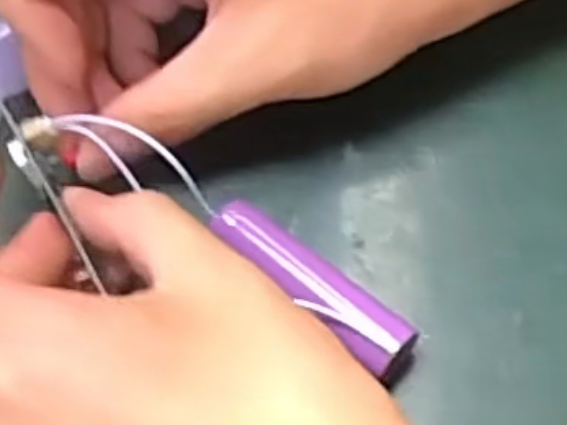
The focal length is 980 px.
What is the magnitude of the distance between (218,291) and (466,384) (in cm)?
8.6

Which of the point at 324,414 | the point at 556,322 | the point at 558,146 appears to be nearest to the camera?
the point at 324,414

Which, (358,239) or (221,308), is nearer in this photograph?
(221,308)

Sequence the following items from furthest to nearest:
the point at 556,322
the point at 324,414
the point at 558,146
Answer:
the point at 558,146 → the point at 556,322 → the point at 324,414

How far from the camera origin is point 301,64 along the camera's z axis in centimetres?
27.7

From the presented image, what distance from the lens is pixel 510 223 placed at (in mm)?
293

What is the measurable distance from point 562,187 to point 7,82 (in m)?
0.173

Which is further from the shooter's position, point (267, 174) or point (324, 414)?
point (267, 174)

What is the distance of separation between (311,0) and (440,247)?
8.0cm

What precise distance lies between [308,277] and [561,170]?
0.091 m

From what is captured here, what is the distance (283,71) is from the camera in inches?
10.91

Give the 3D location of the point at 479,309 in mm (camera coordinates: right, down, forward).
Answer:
(57, 28, 281)

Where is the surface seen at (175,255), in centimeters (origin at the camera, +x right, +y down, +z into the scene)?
(-2.6, 1.0, 23.8)

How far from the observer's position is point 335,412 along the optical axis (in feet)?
0.683

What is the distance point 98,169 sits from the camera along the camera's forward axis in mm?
289

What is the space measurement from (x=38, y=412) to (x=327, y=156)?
0.465ft

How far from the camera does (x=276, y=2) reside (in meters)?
0.270

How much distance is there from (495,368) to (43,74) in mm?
150

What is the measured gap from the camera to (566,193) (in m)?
0.297

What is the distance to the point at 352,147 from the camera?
309 mm

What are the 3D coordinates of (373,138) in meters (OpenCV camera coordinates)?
(0.028, -0.023, 0.311)

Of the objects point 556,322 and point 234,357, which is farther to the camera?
point 556,322

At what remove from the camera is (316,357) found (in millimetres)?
215
